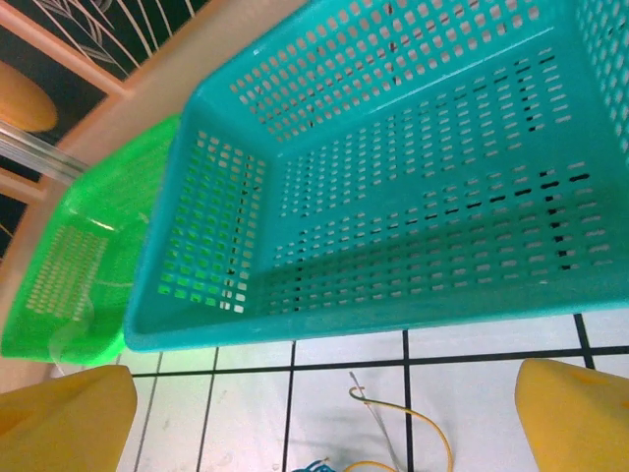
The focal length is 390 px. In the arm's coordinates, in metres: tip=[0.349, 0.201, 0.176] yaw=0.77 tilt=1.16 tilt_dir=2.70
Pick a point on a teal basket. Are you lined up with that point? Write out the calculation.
Teal basket: pixel (398, 164)
Going straight down, the gripper lands at: (519, 436)
Error right in the image ≈ -0.036 m
Error up in the image ≈ 0.202 m
Image right, in the arm's axes = (cos(yaw), sin(yaw)) = (cos(0.77), sin(0.77)) = (0.718, 0.696)
Image up, in the arm's axes = (-sin(yaw), cos(yaw)) = (-0.696, 0.718)
Move = error right × image right + error up × image up = -0.036 × (0.718, 0.696) + 0.202 × (-0.696, 0.718) = (-0.166, 0.120) m
Target = tip + move = (0.349, 0.201) + (-0.166, 0.120) = (0.183, 0.321) m
Length of the move = √((-0.166)² + 0.120²) = 0.205 m
Lined up (within 0.02 m)? 0.205 ≥ 0.02, so no
